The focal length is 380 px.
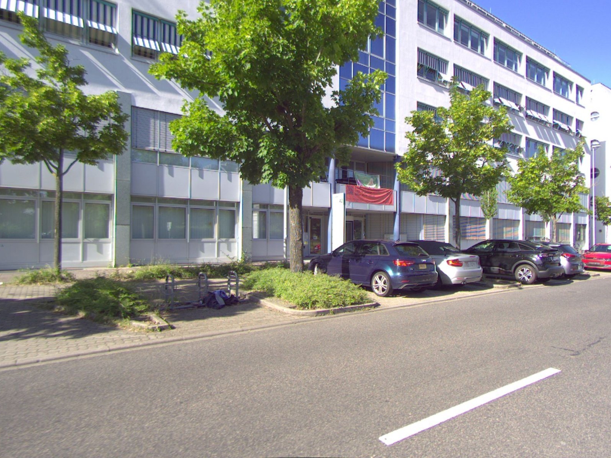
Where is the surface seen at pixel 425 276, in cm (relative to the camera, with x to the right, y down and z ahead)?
(313, 121, 979)

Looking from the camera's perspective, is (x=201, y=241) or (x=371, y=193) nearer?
(x=201, y=241)

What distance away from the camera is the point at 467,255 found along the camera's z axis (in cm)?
1108

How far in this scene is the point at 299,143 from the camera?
29.7ft

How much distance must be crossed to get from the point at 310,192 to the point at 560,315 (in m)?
14.5

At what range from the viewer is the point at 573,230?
40789mm

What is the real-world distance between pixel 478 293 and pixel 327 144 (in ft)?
18.2

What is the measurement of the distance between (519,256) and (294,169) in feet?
30.6

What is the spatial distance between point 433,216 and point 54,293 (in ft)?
78.3

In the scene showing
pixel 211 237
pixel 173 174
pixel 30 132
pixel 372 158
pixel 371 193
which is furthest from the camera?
pixel 372 158

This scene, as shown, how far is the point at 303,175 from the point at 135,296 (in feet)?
14.7

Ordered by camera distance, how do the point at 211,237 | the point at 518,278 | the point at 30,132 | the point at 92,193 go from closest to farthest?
the point at 30,132 < the point at 518,278 < the point at 92,193 < the point at 211,237

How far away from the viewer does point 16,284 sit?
953cm

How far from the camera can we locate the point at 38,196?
45.1ft

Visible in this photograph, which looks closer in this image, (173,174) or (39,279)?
(39,279)

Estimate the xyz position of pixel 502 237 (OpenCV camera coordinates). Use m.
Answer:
(17.03, 0.72, 32.31)

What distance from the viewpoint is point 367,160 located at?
1042 inches

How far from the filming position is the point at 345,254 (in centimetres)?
1086

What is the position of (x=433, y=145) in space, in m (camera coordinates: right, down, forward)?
(4.51, -2.83, 13.26)

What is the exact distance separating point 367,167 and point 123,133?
17246 mm

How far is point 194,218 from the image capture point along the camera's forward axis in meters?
17.3

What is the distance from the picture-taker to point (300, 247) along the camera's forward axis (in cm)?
967

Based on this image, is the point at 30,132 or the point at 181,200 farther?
the point at 181,200
